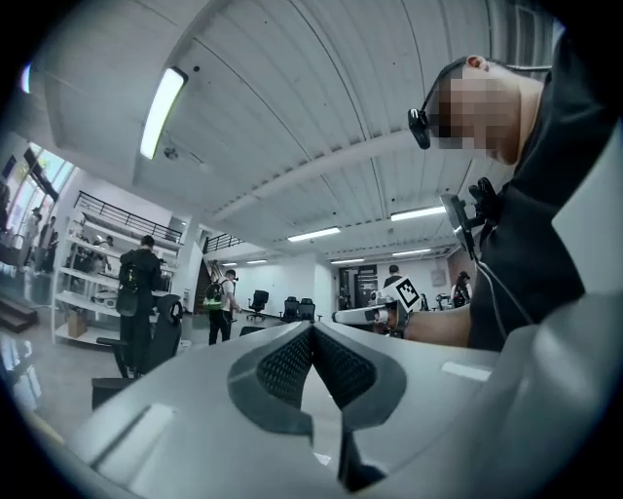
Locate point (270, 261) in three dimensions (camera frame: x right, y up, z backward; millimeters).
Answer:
(-1503, -449, -5281)

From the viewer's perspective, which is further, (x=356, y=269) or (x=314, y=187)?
(x=356, y=269)

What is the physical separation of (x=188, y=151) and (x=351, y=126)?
2.111 m

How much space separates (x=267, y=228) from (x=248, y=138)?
2.499 meters

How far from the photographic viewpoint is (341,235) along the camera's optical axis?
3.918 meters

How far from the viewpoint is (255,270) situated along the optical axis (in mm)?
5319

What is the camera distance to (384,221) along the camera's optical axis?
311.6 centimetres

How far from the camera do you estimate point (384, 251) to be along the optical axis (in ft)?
14.626

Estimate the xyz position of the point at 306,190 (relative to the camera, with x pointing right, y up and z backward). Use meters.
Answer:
(-0.082, 0.984, -2.355)

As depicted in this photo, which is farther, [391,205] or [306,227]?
[306,227]

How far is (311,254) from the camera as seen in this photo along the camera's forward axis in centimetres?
475.2

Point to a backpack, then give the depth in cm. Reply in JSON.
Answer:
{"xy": [213, 293], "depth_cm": 196.6}

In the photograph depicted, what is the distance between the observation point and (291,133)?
138.8 cm

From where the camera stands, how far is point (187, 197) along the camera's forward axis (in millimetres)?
2384

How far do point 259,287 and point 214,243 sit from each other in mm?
2622

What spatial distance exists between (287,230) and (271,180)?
183.2 centimetres

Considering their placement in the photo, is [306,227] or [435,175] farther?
[306,227]

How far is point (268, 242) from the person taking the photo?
4.415 meters
